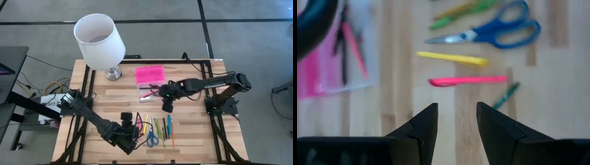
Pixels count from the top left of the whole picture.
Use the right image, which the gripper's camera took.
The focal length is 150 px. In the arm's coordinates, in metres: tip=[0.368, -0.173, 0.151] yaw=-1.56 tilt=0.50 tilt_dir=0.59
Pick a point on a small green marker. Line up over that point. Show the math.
Small green marker: pixel (505, 96)
Where the gripper would land: (476, 100)
Gap right in the picture ≈ 0.047 m
Gap up in the picture ≈ 0.008 m
Picture right, in the arm's axes = (cos(yaw), sin(yaw)) = (cos(-1.56), sin(-1.56)) = (0.011, -1.000)
Picture up, in the arm's axes = (-sin(yaw), cos(yaw)) = (1.000, 0.011)
Move = gap right × picture right + gap up × picture up = 0.047 × (0.011, -1.000) + 0.008 × (1.000, 0.011) = (0.009, -0.047) m
Target = tip + move = (0.368, -0.173) + (0.009, -0.047) = (0.377, -0.220) m
Distance to move = √(0.009² + (-0.047)²) = 0.048 m
Lined up before the move (within 0.02 m)? 0.048 ≥ 0.02, so no
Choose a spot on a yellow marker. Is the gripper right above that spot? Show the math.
Yellow marker: pixel (453, 59)
Where the gripper would land: (476, 100)
Gap right in the picture ≈ -0.041 m
Gap up in the picture ≈ 0.075 m
Picture right, in the arm's axes = (cos(yaw), sin(yaw)) = (cos(-1.56), sin(-1.56)) = (0.011, -1.000)
Picture up, in the arm's axes = (-sin(yaw), cos(yaw)) = (1.000, 0.011)
Move = gap right × picture right + gap up × picture up = -0.041 × (0.011, -1.000) + 0.075 × (1.000, 0.011) = (0.075, 0.042) m
Target = tip + move = (0.368, -0.173) + (0.075, 0.042) = (0.443, -0.131) m
Distance to move = √(0.075² + 0.042²) = 0.086 m
Lined up (within 0.02 m)? 0.086 ≥ 0.02, so no
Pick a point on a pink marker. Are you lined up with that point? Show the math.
Pink marker: pixel (466, 81)
Where the gripper would land: (476, 100)
Gap right in the picture ≈ -0.017 m
Gap up in the picture ≈ 0.034 m
Picture right, in the arm's axes = (cos(yaw), sin(yaw)) = (cos(-1.56), sin(-1.56)) = (0.011, -1.000)
Picture up, in the arm's axes = (-sin(yaw), cos(yaw)) = (1.000, 0.011)
Move = gap right × picture right + gap up × picture up = -0.017 × (0.011, -1.000) + 0.034 × (1.000, 0.011) = (0.034, 0.017) m
Target = tip + move = (0.368, -0.173) + (0.034, 0.017) = (0.402, -0.156) m
Distance to move = √(0.034² + 0.017²) = 0.038 m
Lined up (within 0.02 m)? 0.038 ≥ 0.02, so no
